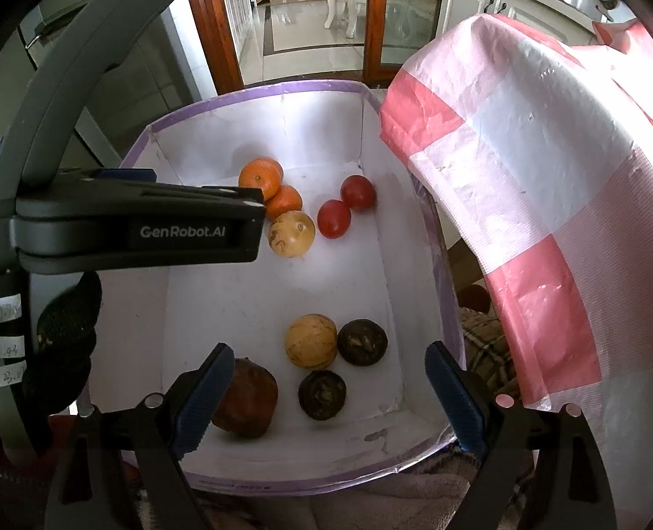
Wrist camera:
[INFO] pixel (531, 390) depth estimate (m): 0.069
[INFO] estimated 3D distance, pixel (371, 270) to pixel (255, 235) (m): 0.184
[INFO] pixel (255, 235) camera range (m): 0.086
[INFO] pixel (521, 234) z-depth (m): 0.075
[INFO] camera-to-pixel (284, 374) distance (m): 0.219
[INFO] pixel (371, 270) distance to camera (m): 0.256
